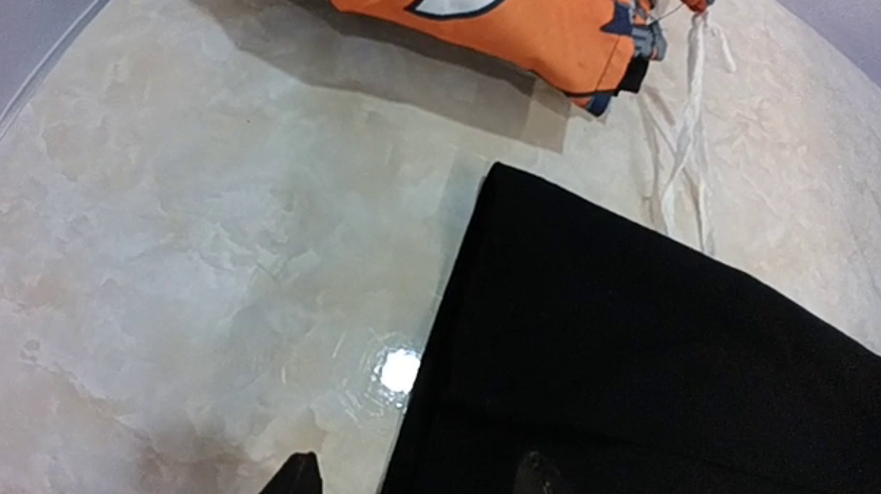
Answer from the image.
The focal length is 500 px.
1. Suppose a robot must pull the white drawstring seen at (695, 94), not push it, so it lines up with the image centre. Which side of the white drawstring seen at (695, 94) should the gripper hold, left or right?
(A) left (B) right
A
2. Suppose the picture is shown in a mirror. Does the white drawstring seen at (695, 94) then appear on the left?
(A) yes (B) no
A
